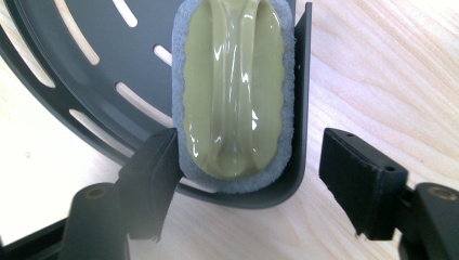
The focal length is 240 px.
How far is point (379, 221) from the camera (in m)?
0.07
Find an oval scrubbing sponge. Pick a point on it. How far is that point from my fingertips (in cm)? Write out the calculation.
Where the fingertips would meet: at (247, 143), depth ≈ 11.2 cm
Oval scrubbing sponge: at (241, 185), depth ≈ 15.2 cm
Forward = object depth - fingertip depth = 15.2 - 11.2 = 4.0 cm
Right of the fingertips ≈ -0.1 cm
Down from the fingertips ≈ 3.0 cm
Total distance = sqrt(forward^2 + right^2 + down^2) = sqrt(4.0^2 + (-0.1)^2 + 3.0^2) = 5.0 cm
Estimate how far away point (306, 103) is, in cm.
13.5
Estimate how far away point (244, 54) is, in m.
0.13
